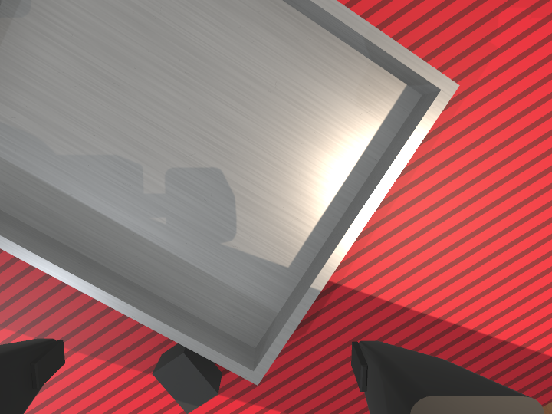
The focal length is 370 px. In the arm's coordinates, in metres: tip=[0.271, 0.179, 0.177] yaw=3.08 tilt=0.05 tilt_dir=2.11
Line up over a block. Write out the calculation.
Block: pixel (188, 377)
Spot straight below the gripper: (235, 252)
Gap right in the image: about -0.032 m
Gap up in the image: about -0.083 m
Image right, in the arm's axes = (cos(yaw), sin(yaw)) = (cos(3.08), sin(3.08)) = (-0.998, 0.062)
Image up, in the arm's axes = (-sin(yaw), cos(yaw)) = (-0.062, -0.998)
Move = gap right * image right + gap up * image up = -0.032 * (-0.998, 0.062) + (-0.083) * (-0.062, -0.998) = (0.037, 0.081) m
Goal = tip + move = (0.271, 0.179) + (0.037, 0.081) = (0.308, 0.260) m
Length of the move = sqrt(0.037^2 + 0.081^2) = 0.089 m
Lined up before the move (within 0.02 m)? 0.089 >= 0.02, so no
